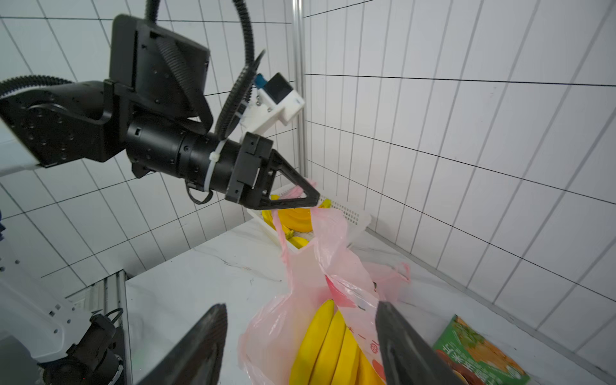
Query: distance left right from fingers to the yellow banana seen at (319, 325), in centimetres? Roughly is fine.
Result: right 4 cm
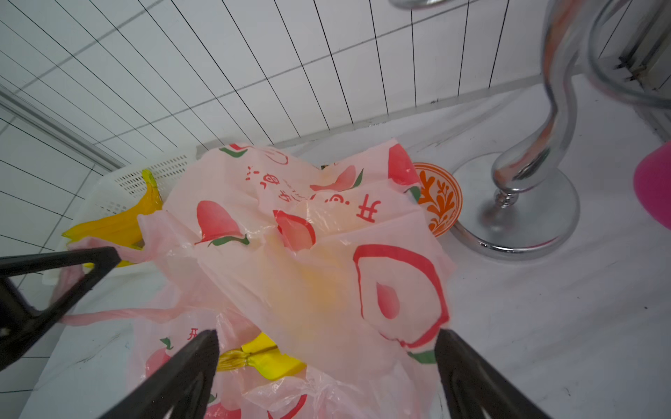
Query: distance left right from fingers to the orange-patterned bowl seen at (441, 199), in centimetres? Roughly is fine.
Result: right 16 cm
